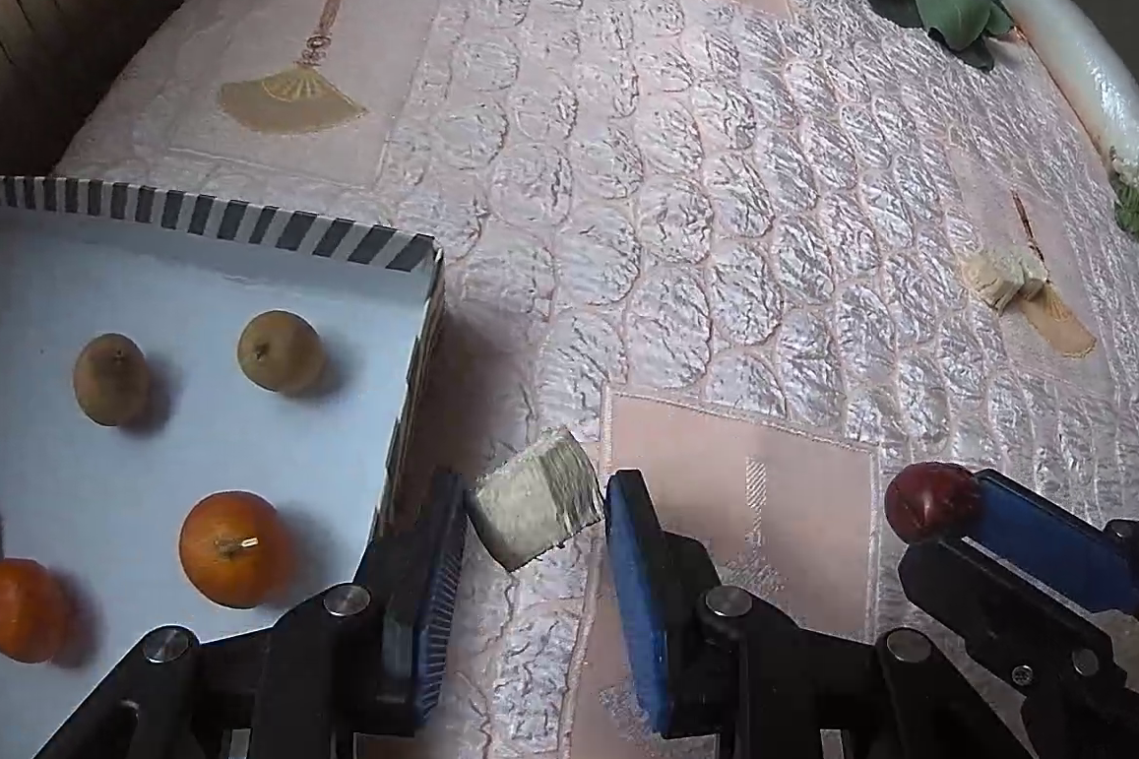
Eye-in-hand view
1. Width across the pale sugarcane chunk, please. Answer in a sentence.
The width of the pale sugarcane chunk is 0.026 m.
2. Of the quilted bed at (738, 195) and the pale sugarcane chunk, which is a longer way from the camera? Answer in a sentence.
Of the two, the quilted bed and the pale sugarcane chunk, the farther is the quilted bed.
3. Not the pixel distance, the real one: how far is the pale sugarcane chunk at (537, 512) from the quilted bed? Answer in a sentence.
In the real scene, the pale sugarcane chunk and the quilted bed are separated by 0.168 m, point to point.
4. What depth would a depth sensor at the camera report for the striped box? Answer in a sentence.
From the viewpoint of this photo, the striped box is 0.171 m away.
